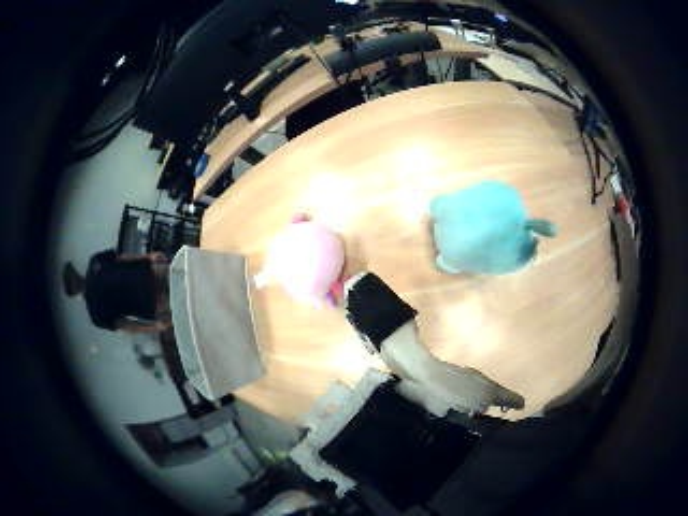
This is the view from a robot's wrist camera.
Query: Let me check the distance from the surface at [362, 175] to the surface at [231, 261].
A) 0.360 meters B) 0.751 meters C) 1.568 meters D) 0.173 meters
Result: A)
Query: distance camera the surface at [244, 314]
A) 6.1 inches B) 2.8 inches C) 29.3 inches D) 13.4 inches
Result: D)
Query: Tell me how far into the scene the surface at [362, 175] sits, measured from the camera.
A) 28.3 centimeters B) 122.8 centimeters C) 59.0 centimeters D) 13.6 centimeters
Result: A)
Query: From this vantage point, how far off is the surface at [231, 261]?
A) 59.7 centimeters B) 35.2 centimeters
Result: B)
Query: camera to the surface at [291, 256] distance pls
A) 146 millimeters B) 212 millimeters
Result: B)
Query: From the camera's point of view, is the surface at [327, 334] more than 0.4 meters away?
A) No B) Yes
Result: A)
